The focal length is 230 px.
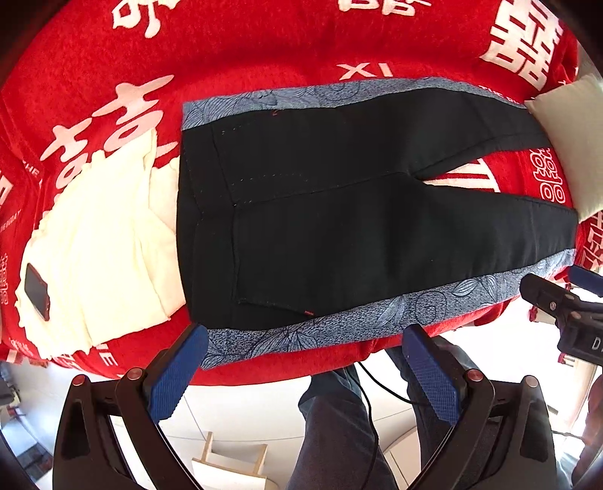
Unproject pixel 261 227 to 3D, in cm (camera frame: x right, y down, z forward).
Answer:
(-4.7, -3.2, 24.9)

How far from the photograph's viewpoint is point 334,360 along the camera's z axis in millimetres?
290

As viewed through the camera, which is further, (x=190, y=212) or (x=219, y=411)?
(x=219, y=411)

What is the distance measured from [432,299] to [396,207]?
12.7 cm

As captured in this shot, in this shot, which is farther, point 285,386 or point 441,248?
point 285,386

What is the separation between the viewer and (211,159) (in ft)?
0.84

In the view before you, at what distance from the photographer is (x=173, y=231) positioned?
25.8 centimetres

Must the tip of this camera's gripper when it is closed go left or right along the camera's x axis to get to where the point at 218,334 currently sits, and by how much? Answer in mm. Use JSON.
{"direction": "left", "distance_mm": 89}

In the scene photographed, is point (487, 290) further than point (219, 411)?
No

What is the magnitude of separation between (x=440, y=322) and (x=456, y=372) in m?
0.25

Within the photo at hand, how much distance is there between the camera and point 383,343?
1.004 feet

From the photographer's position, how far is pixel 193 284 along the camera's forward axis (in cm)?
23.1

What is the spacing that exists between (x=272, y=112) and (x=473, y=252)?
33.6cm

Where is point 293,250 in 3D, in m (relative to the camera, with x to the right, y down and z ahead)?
(-0.011, -0.007, 0.249)

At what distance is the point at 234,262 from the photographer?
0.789 feet

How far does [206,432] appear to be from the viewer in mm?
778

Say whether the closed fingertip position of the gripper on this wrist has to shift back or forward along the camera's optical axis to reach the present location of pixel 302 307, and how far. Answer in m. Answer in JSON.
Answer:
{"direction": "forward", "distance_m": 0.115}

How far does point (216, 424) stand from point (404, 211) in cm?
108.6

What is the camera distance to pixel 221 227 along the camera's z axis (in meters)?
0.24

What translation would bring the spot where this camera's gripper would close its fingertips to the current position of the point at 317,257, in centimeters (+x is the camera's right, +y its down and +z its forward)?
(1.4, -3.4, 12.0)

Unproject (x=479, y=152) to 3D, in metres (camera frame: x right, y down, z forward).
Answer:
(0.286, -0.171, 0.273)

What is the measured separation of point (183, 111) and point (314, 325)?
0.34 m

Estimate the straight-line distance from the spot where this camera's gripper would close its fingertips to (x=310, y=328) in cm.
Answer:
12.2

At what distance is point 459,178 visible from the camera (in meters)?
0.27

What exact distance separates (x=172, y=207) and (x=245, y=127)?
14.1 centimetres
